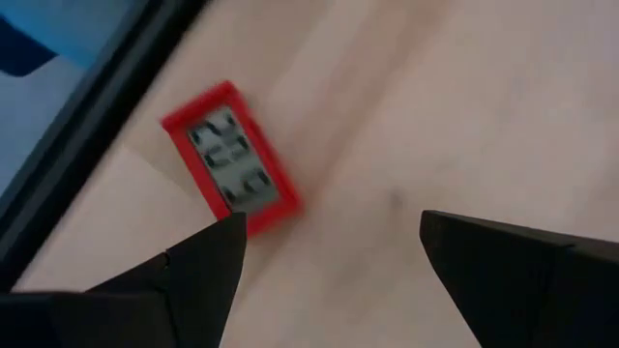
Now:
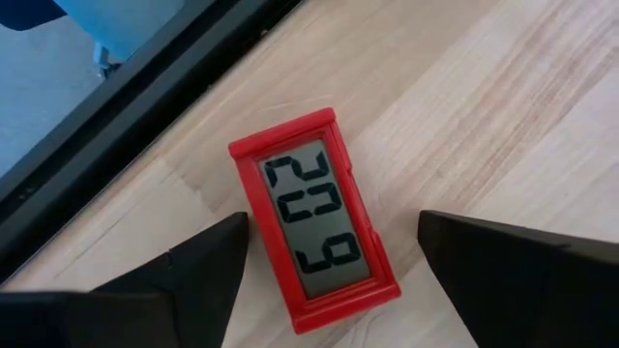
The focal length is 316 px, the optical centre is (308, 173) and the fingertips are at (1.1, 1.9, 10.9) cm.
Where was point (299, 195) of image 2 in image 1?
[218, 148]
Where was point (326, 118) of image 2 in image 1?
[225, 89]
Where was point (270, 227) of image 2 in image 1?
[201, 174]
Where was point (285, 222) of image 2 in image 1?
[212, 170]
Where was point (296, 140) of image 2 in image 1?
[209, 108]
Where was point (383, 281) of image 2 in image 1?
[289, 199]
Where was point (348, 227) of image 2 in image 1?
[257, 166]
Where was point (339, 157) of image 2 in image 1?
[241, 115]
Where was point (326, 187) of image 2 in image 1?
[237, 138]
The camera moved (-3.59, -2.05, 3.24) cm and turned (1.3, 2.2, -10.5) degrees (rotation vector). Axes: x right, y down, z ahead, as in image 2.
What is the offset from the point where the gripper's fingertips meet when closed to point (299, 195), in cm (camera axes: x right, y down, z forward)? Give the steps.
Same point in image 1: (218, 148)
Lens distortion: small
With the camera's turn undone = (218, 148) rotated by (-1.3, -2.2, 10.5) degrees = (211, 138)
Parallax in x = 211 - 299 = -88 px
Pixels from centre = 211 - 308 = -97 px
Depth = (focal length · move right - pixels from centre · move ahead) / parallax = (316 · (-3.59) - (-97) · 3.24) / (-88) = (-1134.44 - (-314.28)) / (-88) = -820.16 / (-88) = 9.3 cm
Right of the camera = (x - centre x) · depth / focal length = (299 - 308) · 9.3 / 316 = -0.3 cm
Down from the camera = (y - centre y) · depth / focal length = (195 - 173) · 9.3 / 316 = 0.6 cm
Offset = (right, down, depth) - fingertips = (-0.3, 0.6, 9.3) - (1.1, 1.9, 10.9) = (-1.4, -1.3, -1.6) cm
Is that point where the fingertips would close? maybe
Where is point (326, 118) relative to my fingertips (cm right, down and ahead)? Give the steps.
Same point in image 1: (225, 89)
Lens distortion: small
With the camera's turn undone = (225, 89) rotated by (-1.3, -2.2, 10.5) degrees = (229, 81)
Parallax in x = 229 - 326 = -97 px
Pixels from centre = 229 - 308 = -79 px
Depth = (focal length · move right - pixels from centre · move ahead) / parallax = (316 · (-3.59) - (-79) · 3.24) / (-97) = (-1134.44 - (-255.96)) / (-97) = -878.48 / (-97) = 9.1 cm
Right of the camera = (x - centre x) · depth / focal length = (326 - 308) · 9.1 / 316 = 0.5 cm
Down from the camera = (y - centre y) · depth / focal length = (118 - 173) · 9.1 / 316 = -1.6 cm
Offset = (right, down, depth) - fingertips = (0.5, -1.6, 9.1) - (1.1, 1.9, 10.9) = (-0.6, -3.5, -1.8) cm
Is that point where the fingertips would close? no
